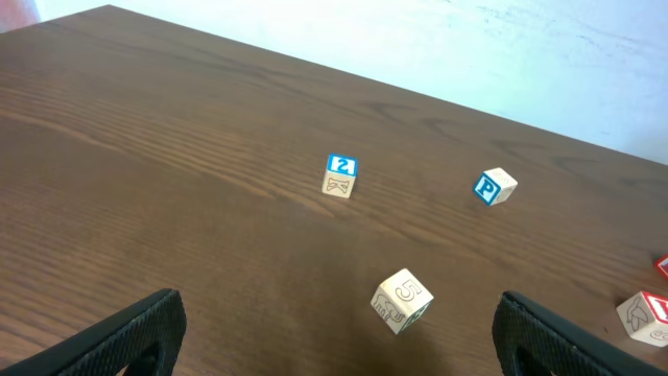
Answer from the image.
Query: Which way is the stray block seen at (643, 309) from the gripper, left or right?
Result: Right
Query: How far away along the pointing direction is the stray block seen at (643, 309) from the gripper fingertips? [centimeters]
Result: About 13.9 centimeters
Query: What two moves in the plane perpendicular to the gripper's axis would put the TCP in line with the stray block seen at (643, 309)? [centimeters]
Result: Right: 25.8 centimeters; down: 14.3 centimeters
